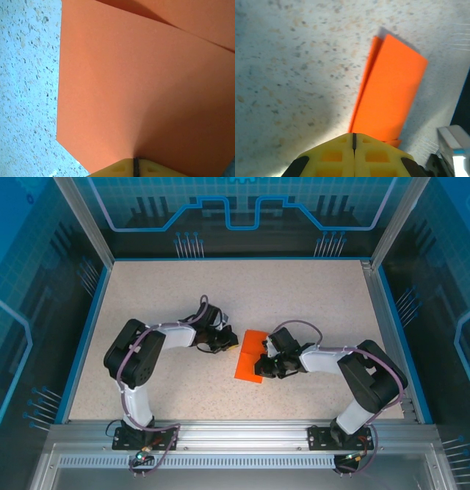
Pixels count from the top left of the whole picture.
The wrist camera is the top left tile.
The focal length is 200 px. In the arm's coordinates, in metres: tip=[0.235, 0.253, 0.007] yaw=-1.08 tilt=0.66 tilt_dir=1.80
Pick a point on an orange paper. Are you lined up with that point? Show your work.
Orange paper: at (164, 84)
Spot straight below the gripper: (139, 167)
Error right in the picture: about 0.013 m
Error up in the picture: about 0.043 m
Picture right, in the arm's axes = (cos(yaw), sin(yaw)) = (cos(-1.08), sin(-1.08)) = (0.471, -0.882)
Picture up, in the arm's axes = (-sin(yaw), cos(yaw)) = (0.882, 0.471)
Move = error right * picture right + error up * picture up = 0.013 * (0.471, -0.882) + 0.043 * (0.882, 0.471) = (0.044, 0.009) m
Goal = tip + move = (0.235, 0.253) + (0.044, 0.009) = (0.279, 0.262) m
Length of the move = sqrt(0.044^2 + 0.009^2) = 0.045 m
Lined up (within 0.02 m)? 0.045 >= 0.02, so no
